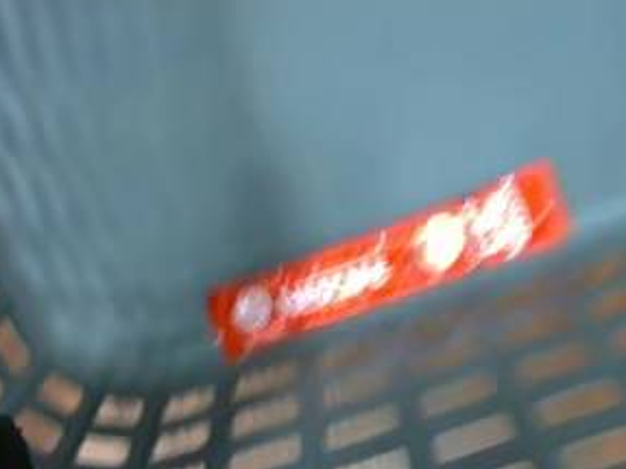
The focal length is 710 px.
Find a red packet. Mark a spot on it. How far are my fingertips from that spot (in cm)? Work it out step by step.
Where the fingertips would meet: pixel (387, 452), depth ≈ 9.5 cm
Red packet: pixel (496, 225), depth ≈ 30.7 cm
Ahead = object depth − fingertip depth = 30.7 − 9.5 = 21.2 cm
Right of the fingertips ≈ 4.5 cm
Down from the fingertips ≈ -2.4 cm
Distance = √(ahead² + right² + down²) = √(21.2² + 4.5² + (-2.4)²) = 21.8 cm
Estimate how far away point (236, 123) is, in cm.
28.3
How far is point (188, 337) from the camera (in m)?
0.310
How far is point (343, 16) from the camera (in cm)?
27.2
